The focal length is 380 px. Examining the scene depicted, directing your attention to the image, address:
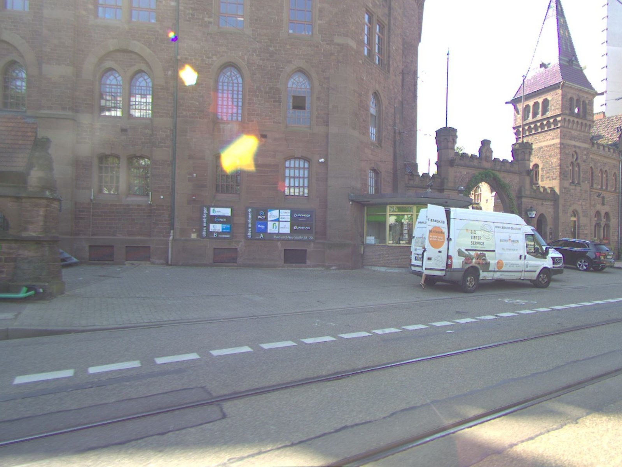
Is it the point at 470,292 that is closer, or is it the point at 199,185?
the point at 470,292

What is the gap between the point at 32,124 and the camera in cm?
1580

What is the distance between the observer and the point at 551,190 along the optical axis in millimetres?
26385

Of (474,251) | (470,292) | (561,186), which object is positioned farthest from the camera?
(561,186)

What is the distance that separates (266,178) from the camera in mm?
16670

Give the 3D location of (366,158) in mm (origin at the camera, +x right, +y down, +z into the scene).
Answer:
(2710, -3483, 18558)

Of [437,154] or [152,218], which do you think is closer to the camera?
[152,218]

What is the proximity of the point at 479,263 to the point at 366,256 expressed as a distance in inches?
227

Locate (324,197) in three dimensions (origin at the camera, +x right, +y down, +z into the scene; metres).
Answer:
(0.59, -1.51, 16.96)

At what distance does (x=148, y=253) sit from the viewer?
16306mm

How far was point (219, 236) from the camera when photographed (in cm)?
1649

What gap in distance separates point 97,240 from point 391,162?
14.5 m

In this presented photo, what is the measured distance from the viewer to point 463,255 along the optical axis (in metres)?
11.8

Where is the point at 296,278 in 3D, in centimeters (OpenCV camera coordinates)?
(-51, 150, 1321)

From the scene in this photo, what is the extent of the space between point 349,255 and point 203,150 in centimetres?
756

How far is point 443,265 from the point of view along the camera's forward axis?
38.0 ft

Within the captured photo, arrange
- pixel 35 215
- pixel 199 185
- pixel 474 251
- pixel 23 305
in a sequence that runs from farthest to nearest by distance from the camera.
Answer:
pixel 199 185
pixel 474 251
pixel 35 215
pixel 23 305

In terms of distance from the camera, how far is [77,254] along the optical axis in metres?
16.0

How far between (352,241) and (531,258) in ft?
22.6

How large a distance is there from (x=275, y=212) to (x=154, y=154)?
5.57 metres

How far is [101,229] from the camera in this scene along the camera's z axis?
16.3 metres

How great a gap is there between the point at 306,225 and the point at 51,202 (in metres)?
10.0
